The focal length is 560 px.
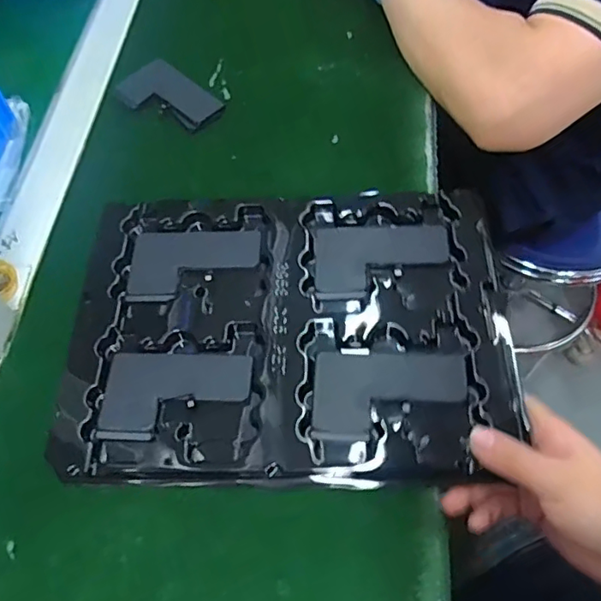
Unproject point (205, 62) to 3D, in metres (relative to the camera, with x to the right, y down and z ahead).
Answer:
(-0.091, -0.227, 0.536)

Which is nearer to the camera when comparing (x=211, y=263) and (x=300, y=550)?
(x=300, y=550)

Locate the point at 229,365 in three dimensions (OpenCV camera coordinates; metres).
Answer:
(-0.048, 0.044, 0.380)

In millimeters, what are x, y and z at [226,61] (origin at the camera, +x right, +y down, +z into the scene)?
(-70, -227, 535)

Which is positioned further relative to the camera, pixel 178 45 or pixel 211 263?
pixel 178 45

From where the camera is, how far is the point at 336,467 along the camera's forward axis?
337 mm

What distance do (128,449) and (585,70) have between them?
1.354 feet

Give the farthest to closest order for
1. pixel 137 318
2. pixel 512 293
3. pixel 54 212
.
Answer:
pixel 512 293 > pixel 54 212 > pixel 137 318

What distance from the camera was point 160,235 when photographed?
0.433 metres

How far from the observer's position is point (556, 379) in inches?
43.95

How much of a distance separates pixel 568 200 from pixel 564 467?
1.605 ft

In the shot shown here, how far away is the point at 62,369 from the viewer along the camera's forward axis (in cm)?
38.4

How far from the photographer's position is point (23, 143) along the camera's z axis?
50.6 cm

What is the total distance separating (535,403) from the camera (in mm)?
346

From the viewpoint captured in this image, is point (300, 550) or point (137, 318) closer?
point (300, 550)

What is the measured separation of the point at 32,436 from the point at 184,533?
0.399ft

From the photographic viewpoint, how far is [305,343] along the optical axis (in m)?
0.379

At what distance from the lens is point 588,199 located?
28.04 inches

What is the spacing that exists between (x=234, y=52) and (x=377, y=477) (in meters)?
0.415

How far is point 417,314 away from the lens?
1.273 feet

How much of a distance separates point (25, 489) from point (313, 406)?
0.615 feet

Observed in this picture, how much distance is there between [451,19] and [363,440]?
0.334 metres

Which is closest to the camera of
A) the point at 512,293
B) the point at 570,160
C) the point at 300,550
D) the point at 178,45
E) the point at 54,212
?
the point at 300,550
